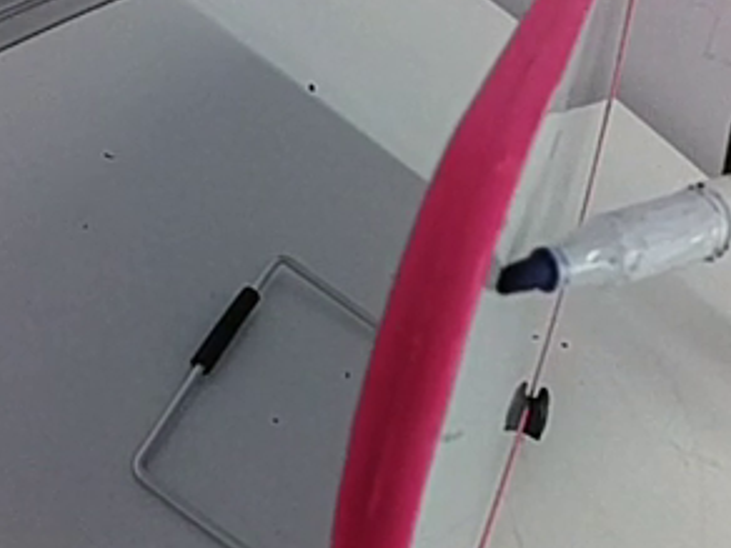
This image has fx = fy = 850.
(1) What's farther from the viewpoint: the surface at (702, 314) or the surface at (201, 171)?
Solution: the surface at (702, 314)
(2) Given 200 millimetres, is the surface at (219, 511) nearer the camera than that?
Solution: no
(3) I need to know if the surface at (597, 311) is closer than 300 millimetres to the camera.
Solution: no
(4) Which of the surface at (677, 314) and the surface at (319, 379) is the camera farther from?
Solution: the surface at (677, 314)
(5) What distance separates the surface at (156, 31) from the camera, in millimetres?
Solution: about 541 millimetres
